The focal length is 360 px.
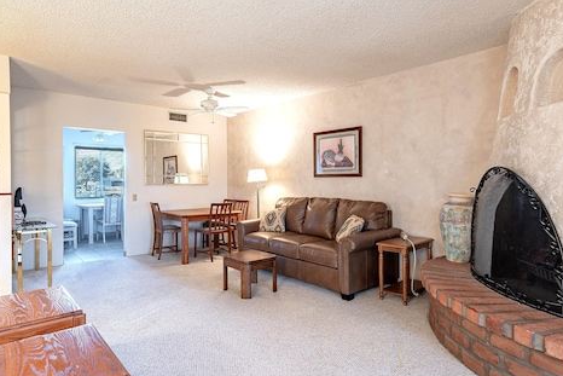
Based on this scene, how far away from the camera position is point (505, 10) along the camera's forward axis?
9.19 feet

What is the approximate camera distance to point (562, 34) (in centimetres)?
244

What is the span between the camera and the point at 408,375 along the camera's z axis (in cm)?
235

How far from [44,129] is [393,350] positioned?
5.00m

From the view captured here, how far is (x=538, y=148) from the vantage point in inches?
99.3

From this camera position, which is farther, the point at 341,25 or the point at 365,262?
the point at 365,262

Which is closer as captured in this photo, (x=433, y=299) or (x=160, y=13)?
(x=160, y=13)

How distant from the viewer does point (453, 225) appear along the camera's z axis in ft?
11.0

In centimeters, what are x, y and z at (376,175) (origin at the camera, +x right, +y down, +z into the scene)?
(117, -16, 461)

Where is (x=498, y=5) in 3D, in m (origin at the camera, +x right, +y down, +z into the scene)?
(1.55, -1.32, 2.72)

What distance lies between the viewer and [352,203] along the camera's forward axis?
4643 millimetres

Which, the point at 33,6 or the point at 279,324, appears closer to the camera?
the point at 33,6

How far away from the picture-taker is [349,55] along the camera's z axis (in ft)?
11.9

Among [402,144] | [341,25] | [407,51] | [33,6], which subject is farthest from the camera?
[402,144]

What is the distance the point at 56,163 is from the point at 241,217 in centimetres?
291

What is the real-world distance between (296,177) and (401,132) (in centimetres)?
178

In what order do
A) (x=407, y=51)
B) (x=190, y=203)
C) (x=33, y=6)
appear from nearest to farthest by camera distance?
1. (x=33, y=6)
2. (x=407, y=51)
3. (x=190, y=203)

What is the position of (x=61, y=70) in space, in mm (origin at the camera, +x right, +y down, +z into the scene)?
(-2523, -1340, 3805)

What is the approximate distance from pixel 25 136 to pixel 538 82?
558 centimetres

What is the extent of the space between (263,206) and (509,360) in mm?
4284

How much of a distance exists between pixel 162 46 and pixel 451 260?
130 inches

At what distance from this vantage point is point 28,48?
10.2ft

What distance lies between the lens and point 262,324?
3.04 m
